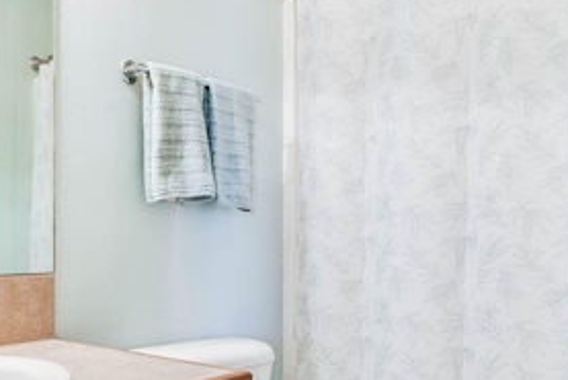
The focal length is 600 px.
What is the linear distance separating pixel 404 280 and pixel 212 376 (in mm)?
982

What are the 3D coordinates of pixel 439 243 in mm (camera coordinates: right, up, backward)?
(425, -160, -1748)

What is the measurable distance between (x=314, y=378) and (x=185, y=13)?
1160 millimetres

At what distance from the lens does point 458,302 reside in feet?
5.62

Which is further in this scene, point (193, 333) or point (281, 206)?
point (281, 206)

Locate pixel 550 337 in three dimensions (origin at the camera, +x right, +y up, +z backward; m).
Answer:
(0.66, -0.38, -1.57)

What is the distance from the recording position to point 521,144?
1.66 m

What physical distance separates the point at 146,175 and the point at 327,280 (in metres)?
0.72

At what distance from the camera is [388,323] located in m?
1.78

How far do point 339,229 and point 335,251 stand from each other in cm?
7

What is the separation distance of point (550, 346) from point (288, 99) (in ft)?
3.45

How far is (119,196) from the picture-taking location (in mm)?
1429

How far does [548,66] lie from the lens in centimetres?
166

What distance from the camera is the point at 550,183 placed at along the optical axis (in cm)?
162

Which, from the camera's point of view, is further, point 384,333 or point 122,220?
point 384,333

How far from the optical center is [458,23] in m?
1.79

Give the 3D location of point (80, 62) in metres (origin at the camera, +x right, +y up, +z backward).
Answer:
(-0.47, 0.29, -1.37)

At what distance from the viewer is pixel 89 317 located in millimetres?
1325

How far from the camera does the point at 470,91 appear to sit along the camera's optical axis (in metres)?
1.74

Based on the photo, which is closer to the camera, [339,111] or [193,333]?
[193,333]

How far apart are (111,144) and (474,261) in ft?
3.30
